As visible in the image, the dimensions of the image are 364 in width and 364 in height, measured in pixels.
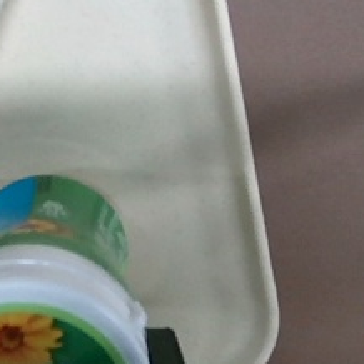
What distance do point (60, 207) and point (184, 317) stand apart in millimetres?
70

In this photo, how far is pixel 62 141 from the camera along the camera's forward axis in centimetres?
20.6

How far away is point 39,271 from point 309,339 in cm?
13.7

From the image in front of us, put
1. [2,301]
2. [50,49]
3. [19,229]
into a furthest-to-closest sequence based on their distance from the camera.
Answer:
1. [50,49]
2. [19,229]
3. [2,301]

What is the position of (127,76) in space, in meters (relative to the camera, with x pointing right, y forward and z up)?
(-0.017, 0.202, 0.034)

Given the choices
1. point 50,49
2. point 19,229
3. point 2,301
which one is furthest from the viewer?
point 50,49

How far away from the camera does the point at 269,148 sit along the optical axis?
218mm

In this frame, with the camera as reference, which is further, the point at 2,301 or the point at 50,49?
the point at 50,49

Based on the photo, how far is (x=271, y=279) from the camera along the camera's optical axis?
0.740 feet

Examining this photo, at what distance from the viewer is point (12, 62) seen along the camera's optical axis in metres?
0.197

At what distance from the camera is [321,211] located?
0.227 metres

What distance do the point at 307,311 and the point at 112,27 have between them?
120mm

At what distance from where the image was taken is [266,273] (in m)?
0.225

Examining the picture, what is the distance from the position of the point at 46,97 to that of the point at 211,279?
8.4 cm

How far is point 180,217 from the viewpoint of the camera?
0.218 meters

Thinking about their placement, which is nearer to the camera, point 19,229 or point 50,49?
point 19,229

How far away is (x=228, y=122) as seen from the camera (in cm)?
21.0

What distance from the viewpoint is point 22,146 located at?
0.674 ft

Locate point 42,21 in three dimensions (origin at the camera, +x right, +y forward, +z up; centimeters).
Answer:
(-4.3, 19.4, 5.0)

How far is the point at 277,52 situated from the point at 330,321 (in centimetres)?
9.7

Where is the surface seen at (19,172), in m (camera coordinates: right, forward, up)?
(-0.054, 0.208, 0.003)

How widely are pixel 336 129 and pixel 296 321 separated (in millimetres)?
69
